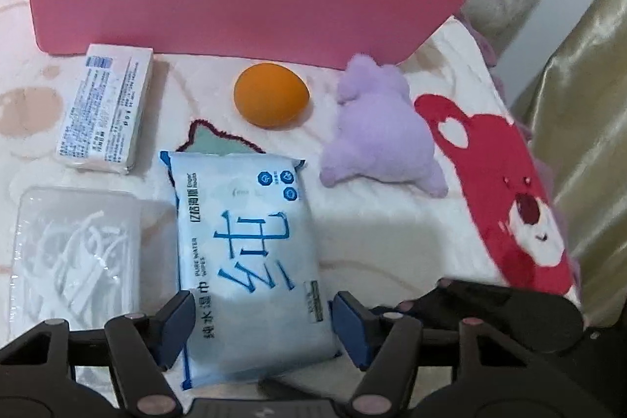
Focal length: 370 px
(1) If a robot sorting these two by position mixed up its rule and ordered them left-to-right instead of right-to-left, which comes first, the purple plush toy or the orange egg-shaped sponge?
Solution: The orange egg-shaped sponge.
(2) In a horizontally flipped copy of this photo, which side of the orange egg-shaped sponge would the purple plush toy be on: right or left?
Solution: Left.
